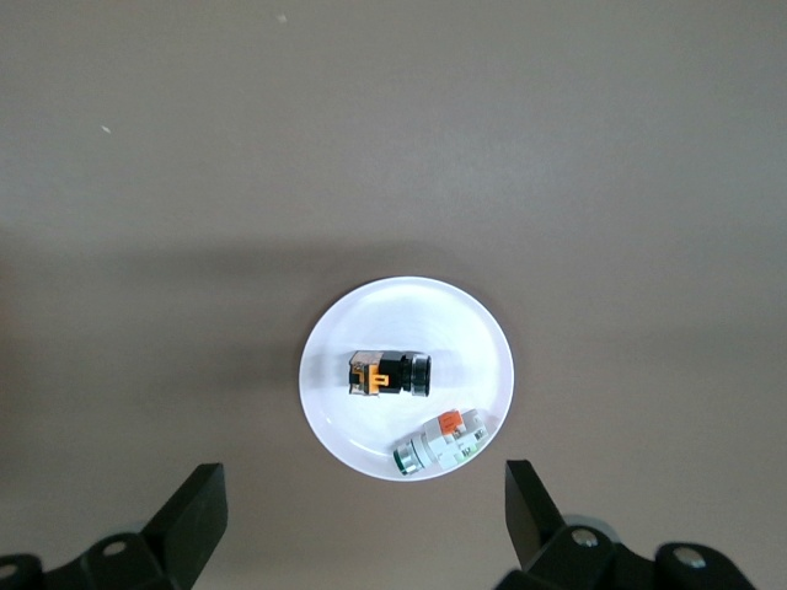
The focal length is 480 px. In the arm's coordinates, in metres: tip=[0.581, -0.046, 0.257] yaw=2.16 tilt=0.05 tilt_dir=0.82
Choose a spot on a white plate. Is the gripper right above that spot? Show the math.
White plate: pixel (369, 317)
Where the gripper would land: (377, 319)
Error right in the picture ~ -0.007 m
Error up in the picture ~ 0.001 m
Picture right, in the arm's axes = (cos(yaw), sin(yaw)) = (cos(2.16), sin(2.16)) = (-0.556, 0.831)
Picture up, in the arm's axes = (-sin(yaw), cos(yaw)) = (-0.831, -0.556)
Move = error right * picture right + error up * picture up = -0.007 * (-0.556, 0.831) + 0.001 * (-0.831, -0.556) = (0.003, -0.006) m
Target = tip + move = (0.581, -0.046) + (0.003, -0.006) = (0.584, -0.052) m
Distance to move = sqrt(0.003**2 + (-0.006)**2) = 0.007 m
Lined up (within 0.02 m)? 0.007 < 0.02, so yes
